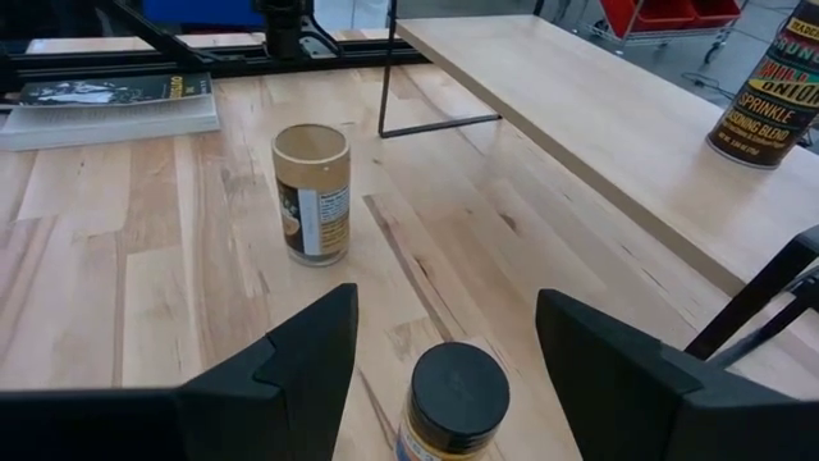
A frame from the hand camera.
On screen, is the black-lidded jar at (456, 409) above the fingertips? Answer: no
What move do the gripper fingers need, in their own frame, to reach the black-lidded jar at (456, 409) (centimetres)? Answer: right by 0.8, then down by 7.6, then forward by 4.4
